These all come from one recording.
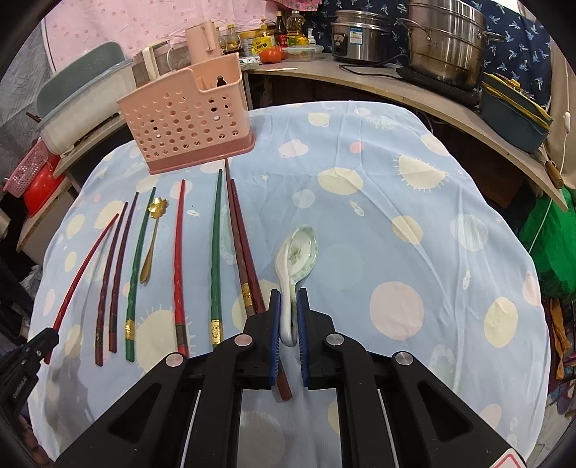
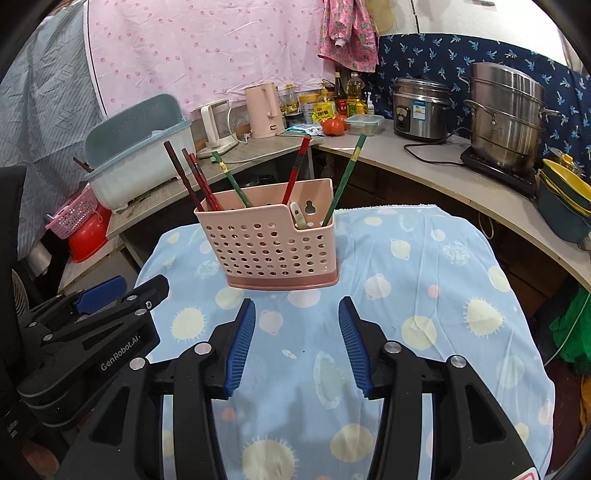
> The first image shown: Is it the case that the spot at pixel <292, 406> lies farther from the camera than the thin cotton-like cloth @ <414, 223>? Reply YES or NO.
NO
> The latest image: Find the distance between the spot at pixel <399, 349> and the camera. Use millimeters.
71
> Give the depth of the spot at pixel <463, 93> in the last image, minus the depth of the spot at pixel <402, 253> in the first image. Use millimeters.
453
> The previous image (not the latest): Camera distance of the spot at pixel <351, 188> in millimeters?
231
